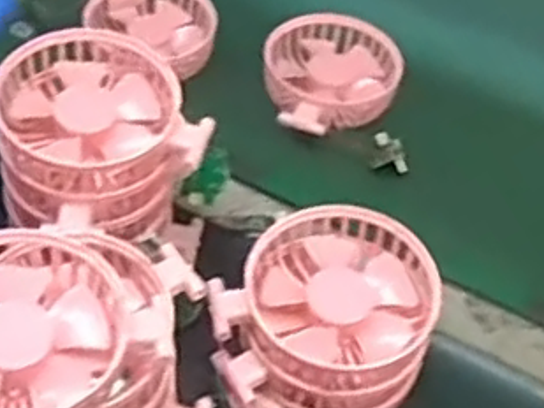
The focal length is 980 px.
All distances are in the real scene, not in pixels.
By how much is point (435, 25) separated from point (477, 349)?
337mm

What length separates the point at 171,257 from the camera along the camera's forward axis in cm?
44.5

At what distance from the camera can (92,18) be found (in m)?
0.68

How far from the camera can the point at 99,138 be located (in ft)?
1.54

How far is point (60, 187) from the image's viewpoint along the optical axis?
17.92 inches

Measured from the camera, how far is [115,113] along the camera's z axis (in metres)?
0.49

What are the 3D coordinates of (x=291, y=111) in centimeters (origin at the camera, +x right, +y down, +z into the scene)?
(1.2, -5.9, 62.3)

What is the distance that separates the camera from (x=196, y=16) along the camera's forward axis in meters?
0.68

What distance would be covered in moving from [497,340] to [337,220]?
0.388 feet

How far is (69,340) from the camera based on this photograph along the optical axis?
415 millimetres

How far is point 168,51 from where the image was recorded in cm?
66.5

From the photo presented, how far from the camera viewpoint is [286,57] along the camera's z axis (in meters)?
0.67

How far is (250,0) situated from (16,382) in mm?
460

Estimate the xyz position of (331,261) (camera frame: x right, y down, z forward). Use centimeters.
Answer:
(2.9, 2.8, 49.0)

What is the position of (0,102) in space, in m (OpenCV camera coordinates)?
(-0.132, -0.049, 0.466)
